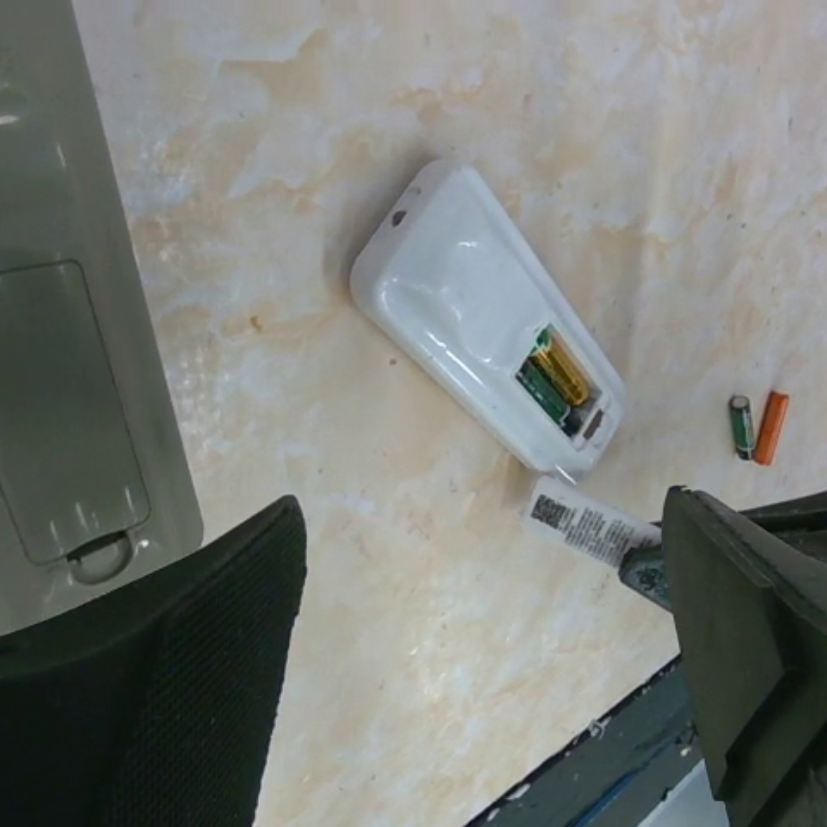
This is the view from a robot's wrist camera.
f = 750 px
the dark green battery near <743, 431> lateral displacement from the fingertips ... right 13.5 centimeters
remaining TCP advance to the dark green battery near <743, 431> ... 17.2 centimeters
